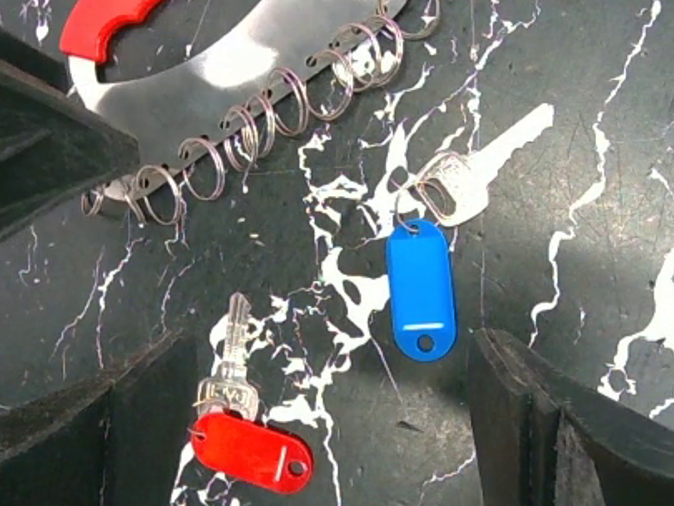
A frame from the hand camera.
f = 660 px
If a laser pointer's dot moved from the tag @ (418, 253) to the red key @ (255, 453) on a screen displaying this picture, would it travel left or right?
left
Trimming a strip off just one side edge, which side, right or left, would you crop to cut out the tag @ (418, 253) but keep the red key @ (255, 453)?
right
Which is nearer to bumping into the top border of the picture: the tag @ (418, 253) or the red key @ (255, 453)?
the tag
